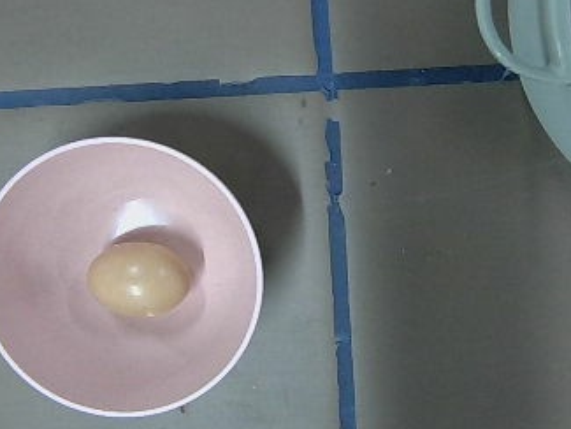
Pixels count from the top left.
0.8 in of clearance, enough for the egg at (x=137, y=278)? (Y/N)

N.

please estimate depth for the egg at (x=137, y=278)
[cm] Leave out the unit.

44.4

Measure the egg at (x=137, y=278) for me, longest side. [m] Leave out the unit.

0.057

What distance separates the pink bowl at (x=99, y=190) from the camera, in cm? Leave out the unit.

46.8

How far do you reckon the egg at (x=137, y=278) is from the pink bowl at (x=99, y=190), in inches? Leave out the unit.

2.4

